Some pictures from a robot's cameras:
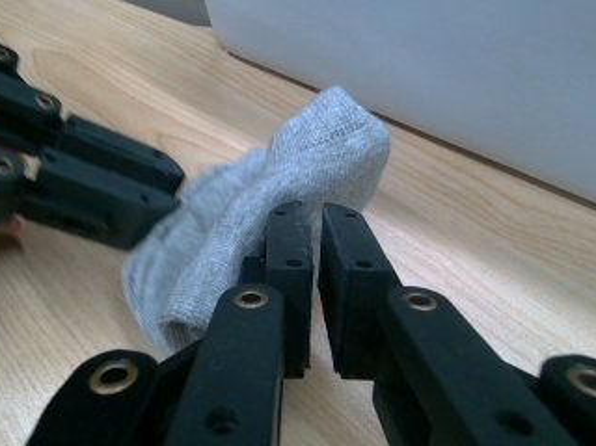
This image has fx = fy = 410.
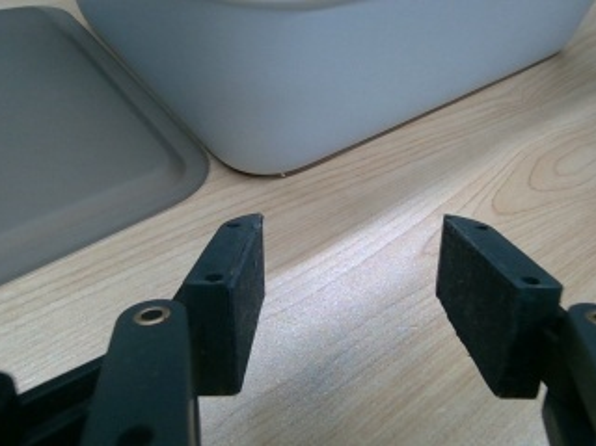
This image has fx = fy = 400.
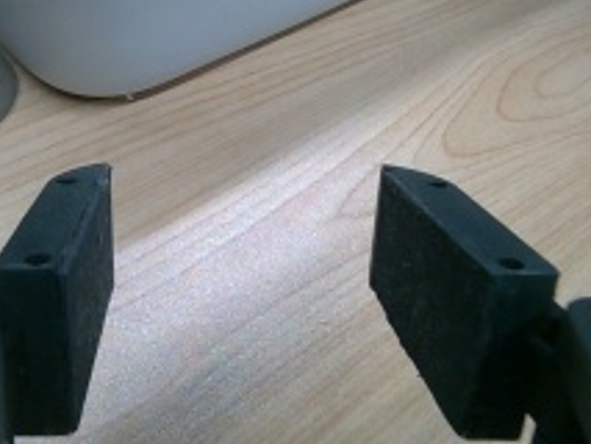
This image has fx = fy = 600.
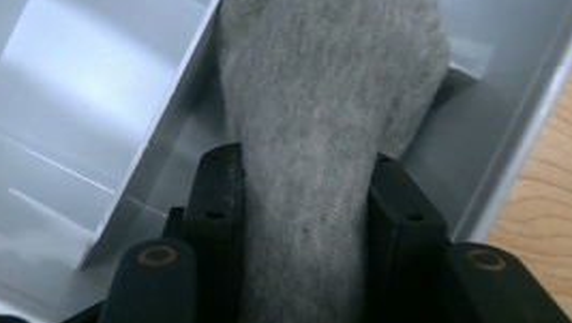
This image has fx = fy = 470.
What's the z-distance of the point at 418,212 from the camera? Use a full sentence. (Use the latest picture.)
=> The point at 418,212 appears at a camera distance of 7.7 centimetres.
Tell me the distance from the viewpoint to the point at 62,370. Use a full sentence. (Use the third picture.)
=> From where the picture was taken, the point at 62,370 is about 7.1 centimetres away.
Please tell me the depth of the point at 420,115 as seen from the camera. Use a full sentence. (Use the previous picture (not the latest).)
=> The distance between the lens and the point at 420,115 is 19.9 centimetres.
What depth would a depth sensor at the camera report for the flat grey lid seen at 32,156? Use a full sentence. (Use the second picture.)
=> Looking through the camera, the flat grey lid seen at 32,156 is about 18.1 centimetres away.
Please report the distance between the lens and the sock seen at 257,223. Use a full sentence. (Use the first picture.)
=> The sock seen at 257,223 appears at a camera distance of 9.2 centimetres.
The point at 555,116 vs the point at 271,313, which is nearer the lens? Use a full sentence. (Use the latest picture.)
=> Comparing how far the point at 555,116 and the point at 271,313 are from the camera, the nearer is the point at 271,313.
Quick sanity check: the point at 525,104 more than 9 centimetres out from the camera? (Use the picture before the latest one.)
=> yes
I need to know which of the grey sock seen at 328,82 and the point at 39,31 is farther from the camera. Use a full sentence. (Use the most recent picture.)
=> Of the grey sock seen at 328,82 and the point at 39,31, the more distant from the viewpoint is the point at 39,31.
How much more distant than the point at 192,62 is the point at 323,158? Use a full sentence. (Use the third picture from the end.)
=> Along the optical axis, the point at 323,158 is offset behind the point at 192,62 by 4.2 centimetres.
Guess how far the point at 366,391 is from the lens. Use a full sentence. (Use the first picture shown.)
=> The distance from the camera to the point at 366,391 is 11.6 centimetres.
